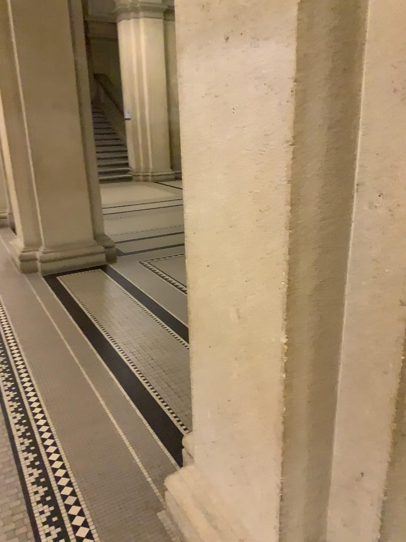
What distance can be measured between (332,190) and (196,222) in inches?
18.5

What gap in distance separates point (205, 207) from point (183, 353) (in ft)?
6.65

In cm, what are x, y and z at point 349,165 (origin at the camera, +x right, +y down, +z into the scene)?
(34, -23, 104)

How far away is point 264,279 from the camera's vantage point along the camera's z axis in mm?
1114

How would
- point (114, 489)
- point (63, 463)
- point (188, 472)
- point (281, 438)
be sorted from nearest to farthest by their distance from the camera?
point (281, 438) < point (188, 472) < point (114, 489) < point (63, 463)

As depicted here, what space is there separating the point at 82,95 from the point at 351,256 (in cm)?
429

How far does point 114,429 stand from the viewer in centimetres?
238

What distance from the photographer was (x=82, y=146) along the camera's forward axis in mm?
4809

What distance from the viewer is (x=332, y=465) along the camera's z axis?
130 cm

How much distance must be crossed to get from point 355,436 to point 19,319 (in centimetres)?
319

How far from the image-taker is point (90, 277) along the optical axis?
15.4 ft

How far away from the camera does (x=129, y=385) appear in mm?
2787

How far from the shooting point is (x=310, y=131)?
959mm

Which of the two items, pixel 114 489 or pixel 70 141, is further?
pixel 70 141

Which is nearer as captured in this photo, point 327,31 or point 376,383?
point 327,31

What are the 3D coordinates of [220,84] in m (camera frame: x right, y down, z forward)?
(0.04, -0.45, 1.13)

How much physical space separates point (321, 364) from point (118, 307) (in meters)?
2.98

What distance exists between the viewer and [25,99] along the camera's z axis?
4422 millimetres

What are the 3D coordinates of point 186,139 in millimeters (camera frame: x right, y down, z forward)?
(-50, -391, 1404)

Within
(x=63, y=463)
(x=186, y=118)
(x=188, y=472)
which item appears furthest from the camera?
(x=63, y=463)

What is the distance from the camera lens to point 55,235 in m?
4.97

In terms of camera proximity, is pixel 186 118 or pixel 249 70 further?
pixel 186 118

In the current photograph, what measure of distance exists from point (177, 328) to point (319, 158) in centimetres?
273
